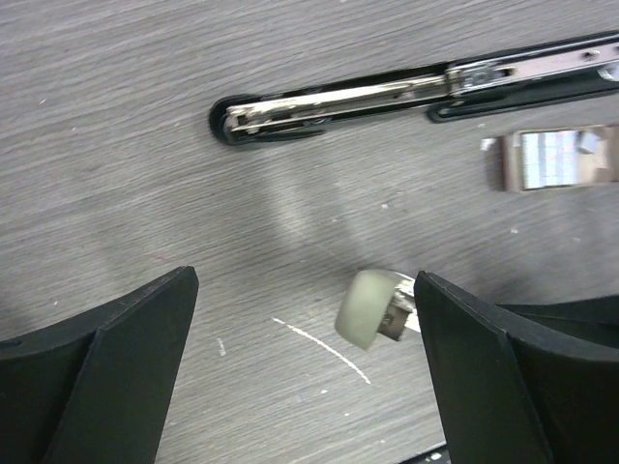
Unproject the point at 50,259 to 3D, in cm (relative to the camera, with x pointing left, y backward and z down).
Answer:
(15.3, -22.1, 1.5)

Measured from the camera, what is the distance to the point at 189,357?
0.774 feet

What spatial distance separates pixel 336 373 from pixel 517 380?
0.19 metres

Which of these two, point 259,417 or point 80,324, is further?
point 259,417

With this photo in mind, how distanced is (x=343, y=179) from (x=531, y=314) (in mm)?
140

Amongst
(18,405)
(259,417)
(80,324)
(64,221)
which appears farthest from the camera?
(259,417)

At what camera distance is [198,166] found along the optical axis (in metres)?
0.23

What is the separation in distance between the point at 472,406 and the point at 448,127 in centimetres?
19.8

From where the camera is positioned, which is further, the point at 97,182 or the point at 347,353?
the point at 347,353

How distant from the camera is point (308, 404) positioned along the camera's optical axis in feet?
0.81

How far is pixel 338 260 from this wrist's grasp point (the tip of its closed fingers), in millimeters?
98

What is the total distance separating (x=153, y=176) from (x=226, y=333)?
0.349 feet

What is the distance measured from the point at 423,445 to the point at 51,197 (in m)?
0.29

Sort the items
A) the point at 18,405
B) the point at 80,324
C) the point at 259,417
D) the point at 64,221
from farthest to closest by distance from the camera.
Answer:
the point at 259,417, the point at 64,221, the point at 80,324, the point at 18,405

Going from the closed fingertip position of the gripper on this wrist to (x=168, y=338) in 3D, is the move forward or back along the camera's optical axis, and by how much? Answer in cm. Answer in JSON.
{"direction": "back", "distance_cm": 3.2}

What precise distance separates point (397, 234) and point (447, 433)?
0.15 m

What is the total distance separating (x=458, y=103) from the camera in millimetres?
225

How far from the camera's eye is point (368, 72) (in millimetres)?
240

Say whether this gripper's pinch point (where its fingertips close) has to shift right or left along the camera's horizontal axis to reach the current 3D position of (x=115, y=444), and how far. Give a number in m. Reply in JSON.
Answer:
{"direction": "left", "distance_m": 0.043}

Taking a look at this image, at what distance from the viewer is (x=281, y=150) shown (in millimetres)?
236

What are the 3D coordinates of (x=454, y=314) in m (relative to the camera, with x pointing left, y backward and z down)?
(-0.041, -0.108, 0.023)

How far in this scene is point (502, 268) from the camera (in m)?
0.26

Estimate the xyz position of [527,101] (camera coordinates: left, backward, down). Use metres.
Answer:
(-0.144, -0.248, -0.087)

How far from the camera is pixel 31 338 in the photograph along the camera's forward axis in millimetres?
77

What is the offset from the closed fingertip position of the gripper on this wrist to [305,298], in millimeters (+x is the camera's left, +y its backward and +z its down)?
(1, -94, 25)

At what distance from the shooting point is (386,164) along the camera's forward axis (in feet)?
0.81

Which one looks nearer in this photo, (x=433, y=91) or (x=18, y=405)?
(x=18, y=405)
